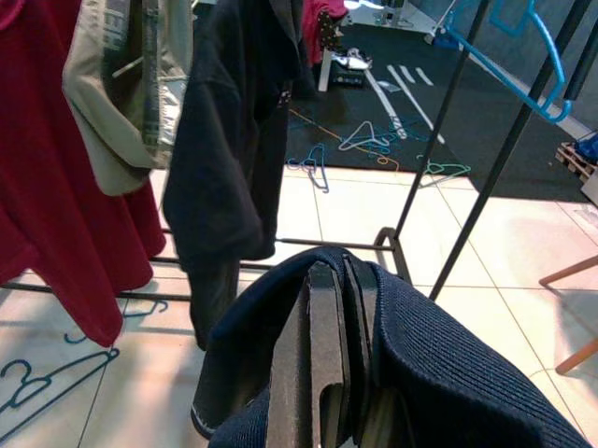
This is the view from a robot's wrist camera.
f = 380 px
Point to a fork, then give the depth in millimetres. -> Not found
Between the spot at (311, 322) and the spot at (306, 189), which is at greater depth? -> spot at (306, 189)
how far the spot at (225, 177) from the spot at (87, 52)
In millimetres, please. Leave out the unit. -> 193
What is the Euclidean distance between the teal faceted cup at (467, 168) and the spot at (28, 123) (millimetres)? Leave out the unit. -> No teal faceted cup in view
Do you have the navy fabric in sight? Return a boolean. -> True
